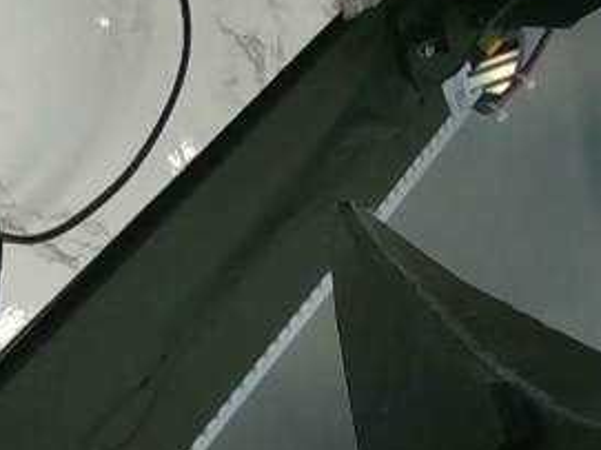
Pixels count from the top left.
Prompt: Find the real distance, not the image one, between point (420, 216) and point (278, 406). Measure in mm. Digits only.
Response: 164

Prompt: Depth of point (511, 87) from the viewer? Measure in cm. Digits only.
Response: 65

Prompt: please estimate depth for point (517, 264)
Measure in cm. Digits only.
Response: 73

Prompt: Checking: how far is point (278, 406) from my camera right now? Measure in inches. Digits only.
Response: 20

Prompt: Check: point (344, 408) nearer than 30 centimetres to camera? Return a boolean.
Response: False

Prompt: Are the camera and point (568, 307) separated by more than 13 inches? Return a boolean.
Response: True

